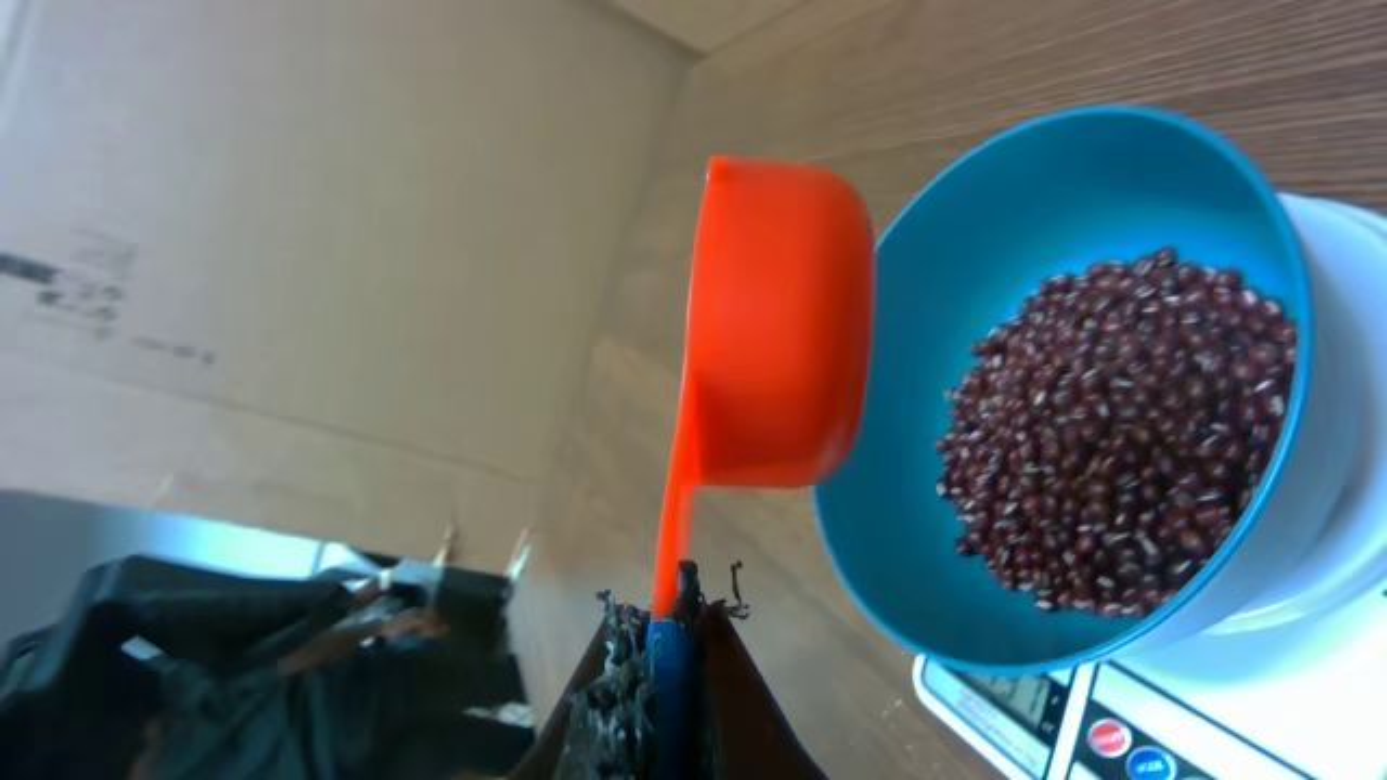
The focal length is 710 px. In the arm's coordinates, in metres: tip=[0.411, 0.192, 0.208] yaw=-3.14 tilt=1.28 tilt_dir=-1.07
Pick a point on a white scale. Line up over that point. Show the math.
White scale: pixel (1249, 703)
Going straight down, the gripper lands at: (1339, 744)
Offset right in the picture ~ -0.016 m
Offset up in the picture ~ 0.011 m
Picture right, in the arm's axes = (cos(yaw), sin(yaw)) = (cos(-3.14), sin(-3.14)) = (-1.000, -0.002)
Picture up, in the arm's axes = (-sin(yaw), cos(yaw)) = (0.002, -1.000)
Move = offset right * picture right + offset up * picture up = -0.016 * (-1.000, -0.002) + 0.011 * (0.002, -1.000) = (0.016, -0.011) m
Goal = tip + move = (0.411, 0.192) + (0.016, -0.011) = (0.427, 0.181) m
Distance to move = sqrt(0.016**2 + (-0.011)**2) = 0.019 m
Already lined up (within 0.02 m)? 0.019 < 0.02, so yes
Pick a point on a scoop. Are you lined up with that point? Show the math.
Scoop: pixel (776, 343)
Going straight down, the gripper lands at: (1339, 744)
Offset right in the picture ~ 0.016 m, after correcting for the viewing angle (in raw pixels, the point is left of the landing spot)
Offset up in the picture ~ 0.043 m
Picture right, in the arm's axes = (cos(yaw), sin(yaw)) = (cos(-3.14), sin(-3.14)) = (-1.000, -0.002)
Picture up, in the arm's axes = (-sin(yaw), cos(yaw)) = (0.002, -1.000)
Move = offset right * picture right + offset up * picture up = 0.016 * (-1.000, -0.002) + 0.043 * (0.002, -1.000) = (-0.016, -0.043) m
Goal = tip + move = (0.411, 0.192) + (-0.016, -0.043) = (0.395, 0.149) m
Distance to move = sqrt((-0.016)**2 + (-0.043)**2) = 0.046 m
Lined up (within 0.02 m)? 0.046 >= 0.02, so no
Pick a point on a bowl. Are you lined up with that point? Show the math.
Bowl: pixel (1110, 183)
Going straight down, the gripper lands at: (1339, 744)
Offset right in the picture ~ 0.023 m, after correcting for the viewing angle (in raw pixels, the point is left of the landing spot)
Offset up in the picture ~ 0.157 m
Picture right, in the arm's axes = (cos(yaw), sin(yaw)) = (cos(-3.14), sin(-3.14)) = (-1.000, -0.002)
Picture up, in the arm's axes = (-sin(yaw), cos(yaw)) = (0.002, -1.000)
Move = offset right * picture right + offset up * picture up = 0.023 * (-1.000, -0.002) + 0.157 * (0.002, -1.000) = (-0.023, -0.157) m
Goal = tip + move = (0.411, 0.192) + (-0.023, -0.157) = (0.388, 0.035) m
Distance to move = sqrt((-0.023)**2 + (-0.157)**2) = 0.159 m
Lined up (within 0.02 m)? 0.159 >= 0.02, so no
